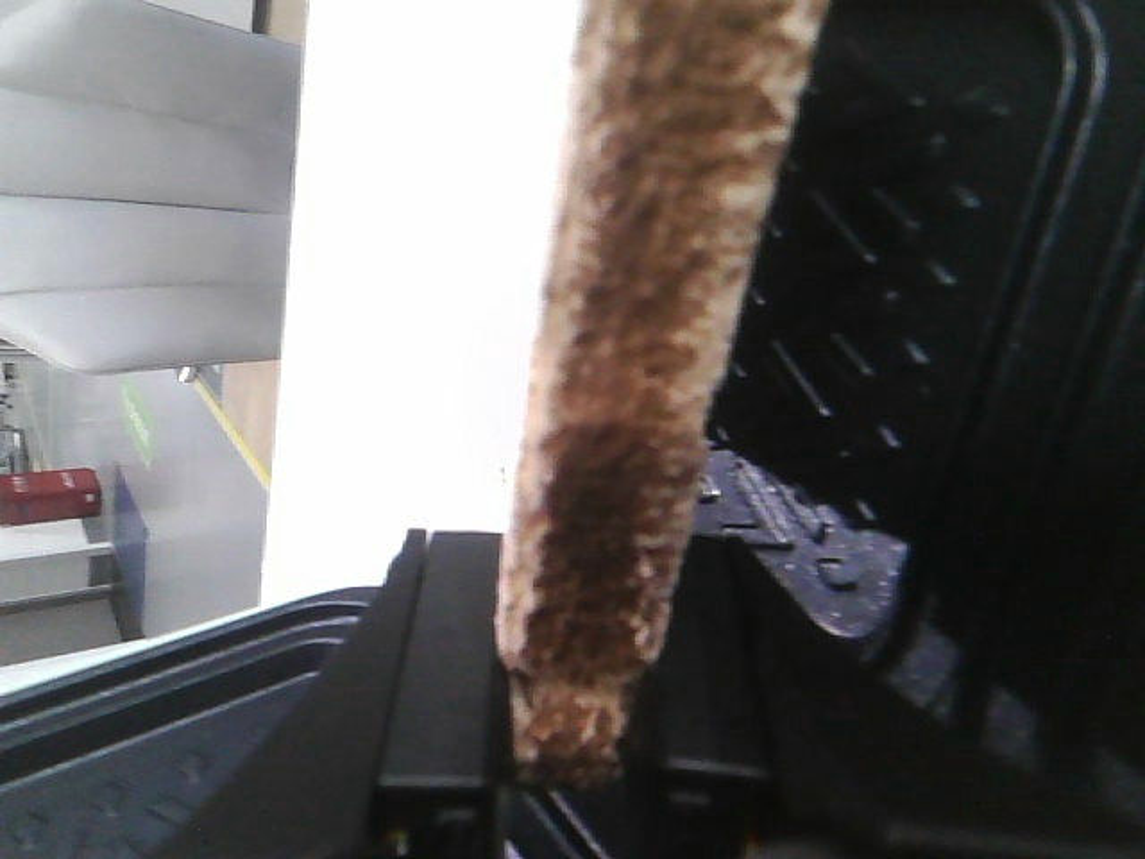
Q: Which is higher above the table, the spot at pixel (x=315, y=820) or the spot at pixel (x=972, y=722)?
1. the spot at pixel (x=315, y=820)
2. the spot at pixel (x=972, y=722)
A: 1. the spot at pixel (x=315, y=820)
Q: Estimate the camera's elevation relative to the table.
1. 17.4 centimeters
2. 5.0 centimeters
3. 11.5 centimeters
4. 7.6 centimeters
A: 1. 17.4 centimeters
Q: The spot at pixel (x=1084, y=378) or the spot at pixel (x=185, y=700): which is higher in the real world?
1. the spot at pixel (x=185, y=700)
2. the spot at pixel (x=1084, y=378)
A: 1. the spot at pixel (x=185, y=700)
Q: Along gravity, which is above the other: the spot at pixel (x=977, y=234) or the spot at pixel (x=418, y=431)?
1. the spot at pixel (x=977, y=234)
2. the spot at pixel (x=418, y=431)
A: 1. the spot at pixel (x=977, y=234)
